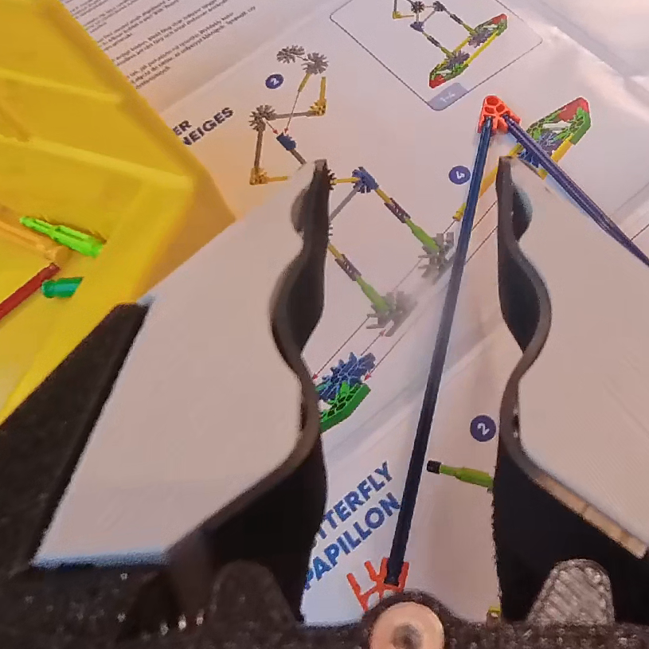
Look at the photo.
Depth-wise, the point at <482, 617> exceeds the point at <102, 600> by 9.1 cm.
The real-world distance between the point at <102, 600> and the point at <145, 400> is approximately 2.4 cm.
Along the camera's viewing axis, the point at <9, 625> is 6.6 cm out.
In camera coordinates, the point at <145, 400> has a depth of 8.5 cm.
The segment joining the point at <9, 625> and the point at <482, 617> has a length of 12.0 cm.
